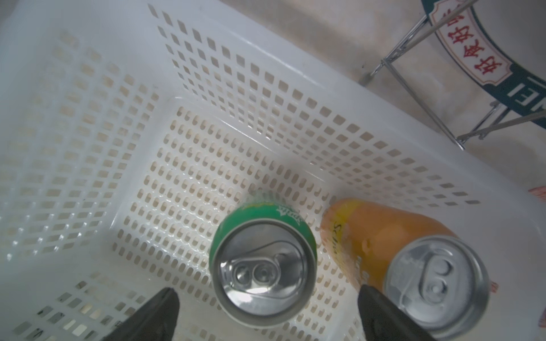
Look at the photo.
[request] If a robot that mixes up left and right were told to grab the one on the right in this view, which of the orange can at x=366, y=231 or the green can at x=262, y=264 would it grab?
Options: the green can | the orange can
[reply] the green can
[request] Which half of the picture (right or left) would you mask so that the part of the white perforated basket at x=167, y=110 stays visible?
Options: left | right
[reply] right
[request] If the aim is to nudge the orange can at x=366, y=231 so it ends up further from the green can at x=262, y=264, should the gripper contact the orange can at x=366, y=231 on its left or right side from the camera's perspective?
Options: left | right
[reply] left
